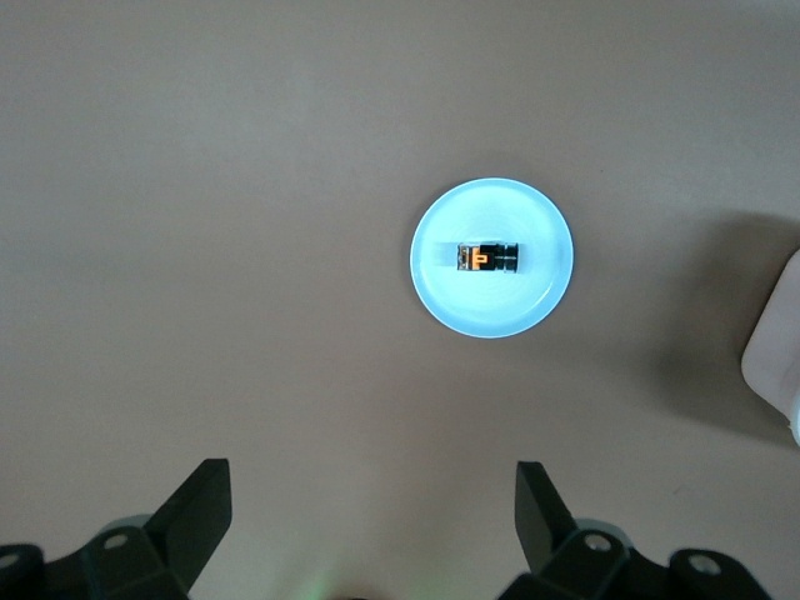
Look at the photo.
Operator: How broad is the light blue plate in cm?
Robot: 18.5 centimetres
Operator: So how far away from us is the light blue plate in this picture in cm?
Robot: 58.2 centimetres
